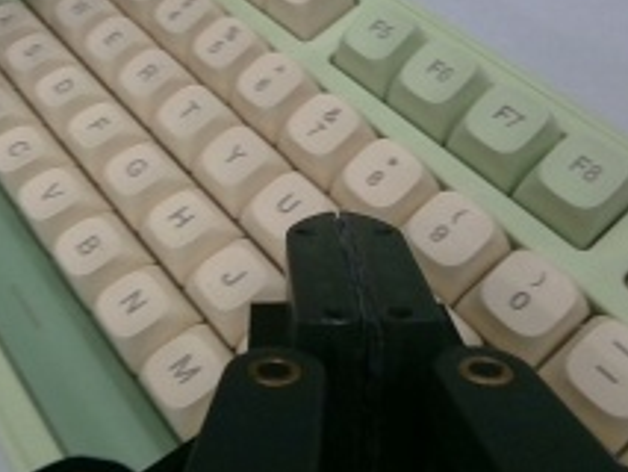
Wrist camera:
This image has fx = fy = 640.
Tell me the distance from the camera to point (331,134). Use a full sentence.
Measured from the camera, point (331,134) is 14.3 cm away.
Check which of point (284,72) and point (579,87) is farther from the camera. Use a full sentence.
Of point (284,72) and point (579,87), the one sitting further away is point (579,87).
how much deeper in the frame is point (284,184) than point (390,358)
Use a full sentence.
The range offset of point (284,184) beyond point (390,358) is 6.7 cm.
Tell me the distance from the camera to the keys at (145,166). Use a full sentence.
The keys at (145,166) sit 14.9 cm from the camera.
